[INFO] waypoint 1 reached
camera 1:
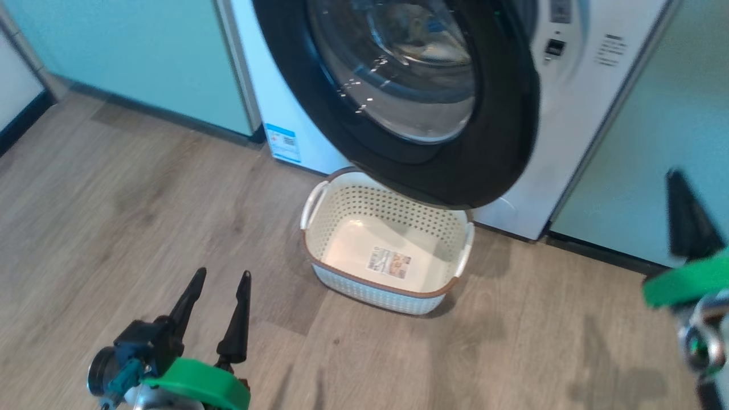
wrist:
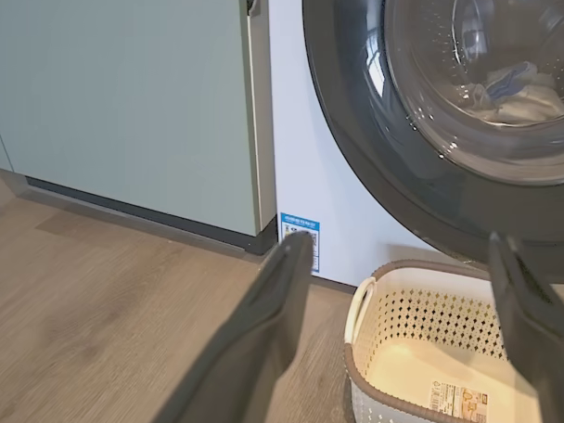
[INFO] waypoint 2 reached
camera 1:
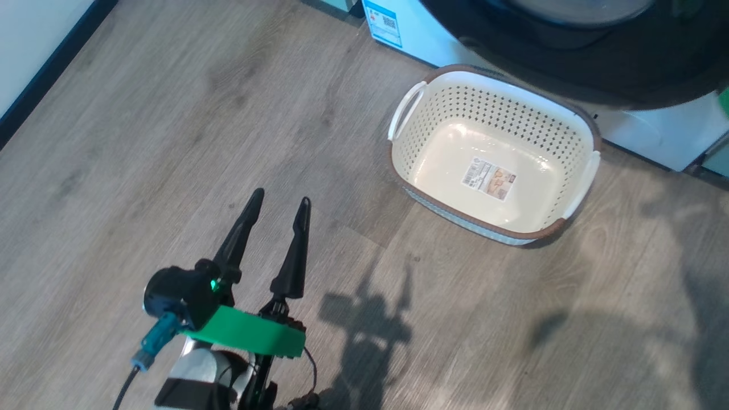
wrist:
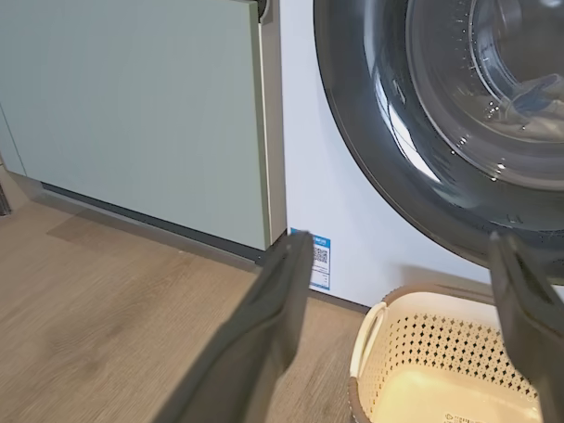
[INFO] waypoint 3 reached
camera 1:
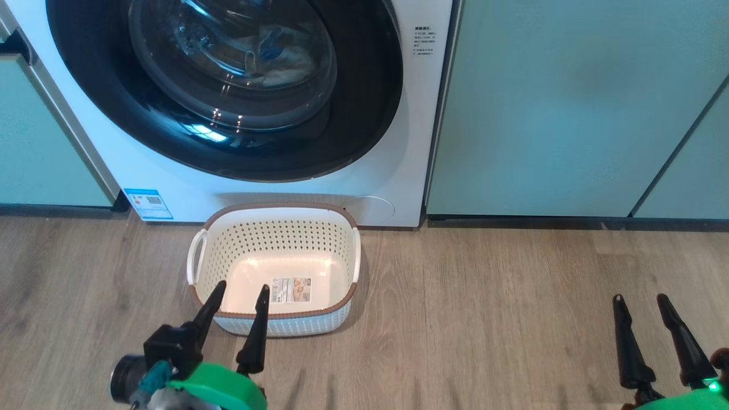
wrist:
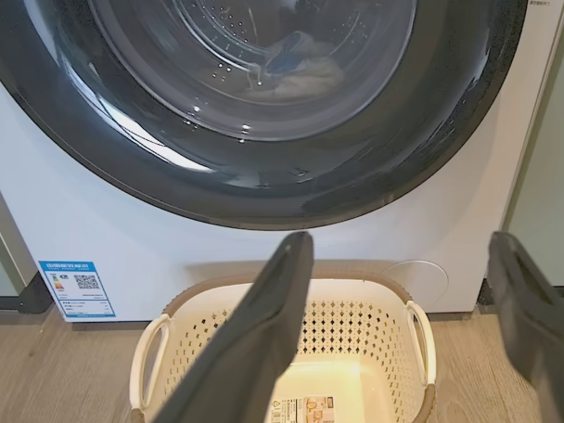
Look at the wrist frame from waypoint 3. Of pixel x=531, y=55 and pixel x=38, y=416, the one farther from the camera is pixel x=38, y=416.
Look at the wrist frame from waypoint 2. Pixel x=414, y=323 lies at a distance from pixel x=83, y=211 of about 29.9 inches.
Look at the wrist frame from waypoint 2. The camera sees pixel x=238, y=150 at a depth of 26.4 inches.
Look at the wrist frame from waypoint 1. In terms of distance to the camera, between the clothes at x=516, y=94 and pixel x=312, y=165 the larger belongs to pixel x=312, y=165.
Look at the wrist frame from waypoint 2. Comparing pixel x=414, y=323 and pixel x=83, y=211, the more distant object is pixel x=83, y=211.
